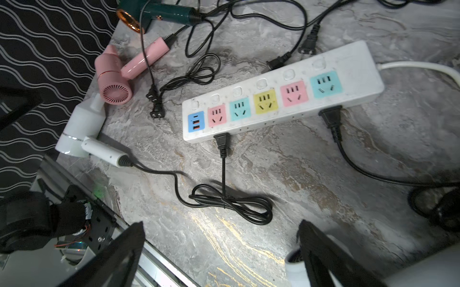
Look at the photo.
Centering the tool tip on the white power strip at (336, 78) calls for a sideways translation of 160 millimeters right.
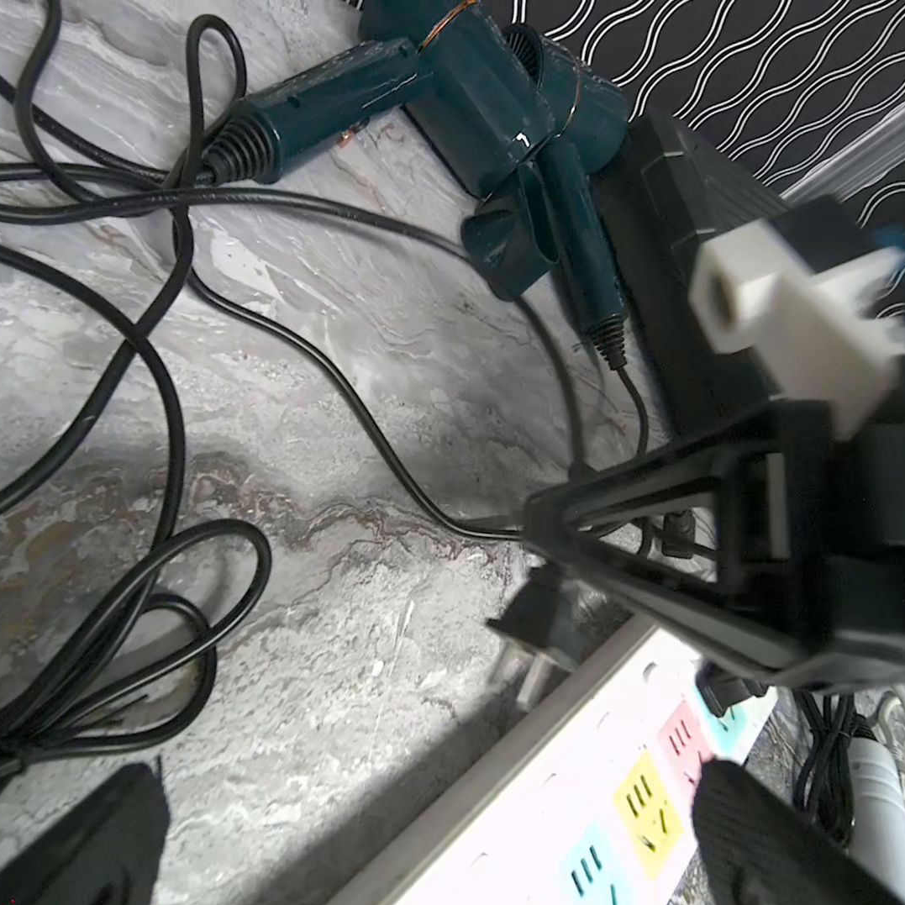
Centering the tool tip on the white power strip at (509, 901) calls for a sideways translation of 24 millimeters right.
